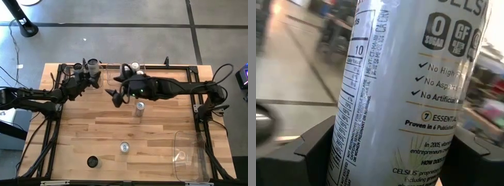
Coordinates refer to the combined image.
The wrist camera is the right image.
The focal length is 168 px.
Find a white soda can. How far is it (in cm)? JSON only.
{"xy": [408, 88], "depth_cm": 5.9}
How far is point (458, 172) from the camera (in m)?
0.071
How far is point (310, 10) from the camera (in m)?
3.702
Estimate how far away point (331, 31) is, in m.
3.423
